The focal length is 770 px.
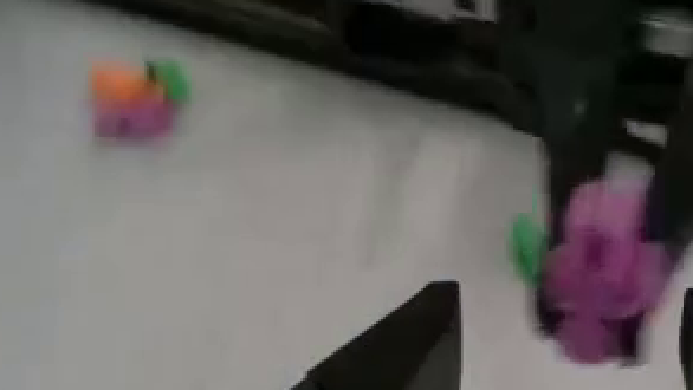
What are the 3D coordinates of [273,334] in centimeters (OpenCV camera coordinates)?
(-2.9, 5.9, 33.7)

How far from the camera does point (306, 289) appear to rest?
357 millimetres

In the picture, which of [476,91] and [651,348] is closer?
[651,348]

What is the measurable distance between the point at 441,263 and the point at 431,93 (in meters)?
0.14

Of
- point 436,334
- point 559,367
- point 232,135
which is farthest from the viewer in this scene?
point 232,135

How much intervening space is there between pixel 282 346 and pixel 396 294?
61mm

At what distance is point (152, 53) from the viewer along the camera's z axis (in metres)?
0.45

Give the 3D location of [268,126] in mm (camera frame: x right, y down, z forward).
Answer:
(-39, -37, 428)

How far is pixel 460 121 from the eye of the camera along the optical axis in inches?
18.53

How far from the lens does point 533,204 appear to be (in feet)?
1.42

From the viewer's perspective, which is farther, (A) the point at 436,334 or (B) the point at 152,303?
(B) the point at 152,303

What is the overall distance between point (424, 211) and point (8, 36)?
0.747 ft

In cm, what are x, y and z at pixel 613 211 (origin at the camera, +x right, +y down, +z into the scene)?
(5.3, 0.3, 14.6)

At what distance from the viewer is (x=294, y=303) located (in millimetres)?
350

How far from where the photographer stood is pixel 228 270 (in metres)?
0.35

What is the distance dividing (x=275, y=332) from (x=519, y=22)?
0.19 meters

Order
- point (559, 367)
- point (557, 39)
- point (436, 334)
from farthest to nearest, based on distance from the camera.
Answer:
point (559, 367)
point (557, 39)
point (436, 334)

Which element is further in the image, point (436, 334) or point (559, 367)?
point (559, 367)

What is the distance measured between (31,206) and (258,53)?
16.5 centimetres

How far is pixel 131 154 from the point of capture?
0.39 m

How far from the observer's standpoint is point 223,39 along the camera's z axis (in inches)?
18.56

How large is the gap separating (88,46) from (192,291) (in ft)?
0.55

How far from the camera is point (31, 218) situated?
1.158 feet
